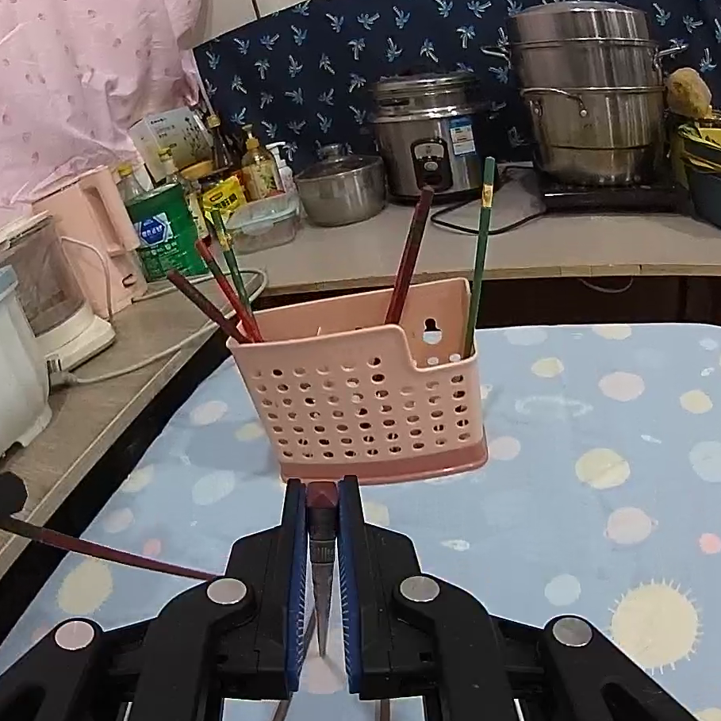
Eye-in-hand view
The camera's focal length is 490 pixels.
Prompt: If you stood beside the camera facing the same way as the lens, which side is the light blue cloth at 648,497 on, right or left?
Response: right

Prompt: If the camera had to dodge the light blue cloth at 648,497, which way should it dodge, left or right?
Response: left

